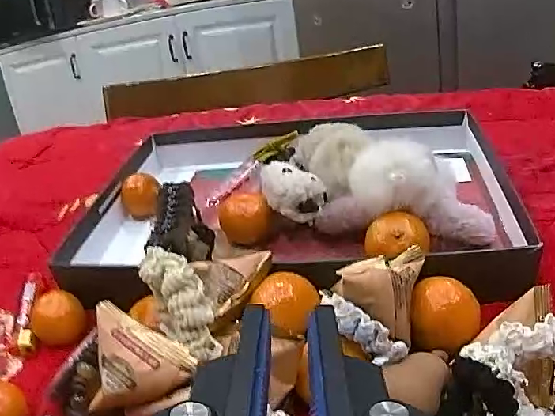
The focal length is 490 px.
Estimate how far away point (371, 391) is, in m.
0.087
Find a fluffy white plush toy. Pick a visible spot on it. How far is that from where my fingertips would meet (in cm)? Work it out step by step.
Where the fingertips would meet: at (293, 329), depth ≈ 12.9 cm
Fluffy white plush toy: at (345, 176), depth ≈ 32.3 cm
Ahead = object depth − fingertip depth = 32.3 − 12.9 = 19.4 cm
Right of the fingertips ≈ 3.6 cm
Down from the fingertips ≈ -4.9 cm
Straight-line distance = √(ahead² + right² + down²) = √(19.4² + 3.6² + (-4.9)²) = 20.3 cm
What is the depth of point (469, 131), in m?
0.419
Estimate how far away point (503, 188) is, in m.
0.325
